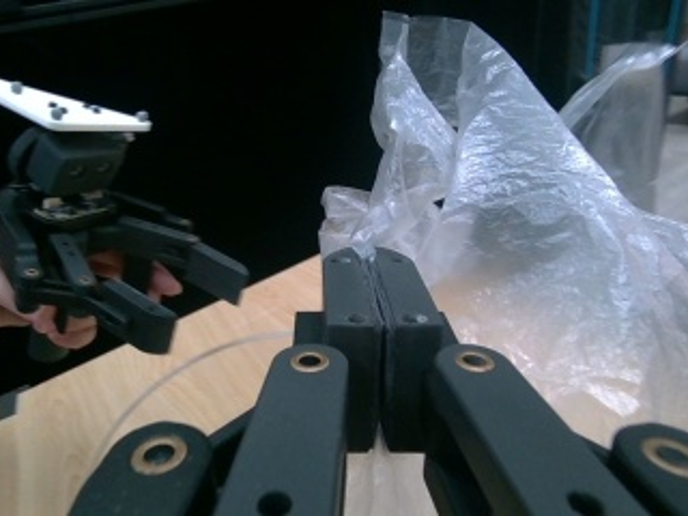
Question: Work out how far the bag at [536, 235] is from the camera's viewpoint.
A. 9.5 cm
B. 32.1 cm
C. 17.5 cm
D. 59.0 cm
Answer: C

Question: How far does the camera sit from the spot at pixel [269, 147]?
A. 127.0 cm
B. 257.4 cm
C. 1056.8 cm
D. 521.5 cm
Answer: A

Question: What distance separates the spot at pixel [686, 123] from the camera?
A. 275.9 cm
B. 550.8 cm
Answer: A

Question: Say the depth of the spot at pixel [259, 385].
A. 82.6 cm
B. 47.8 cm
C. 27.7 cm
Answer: B

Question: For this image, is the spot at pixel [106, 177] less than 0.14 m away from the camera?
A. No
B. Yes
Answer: A

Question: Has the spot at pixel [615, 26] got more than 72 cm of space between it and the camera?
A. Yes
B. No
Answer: A

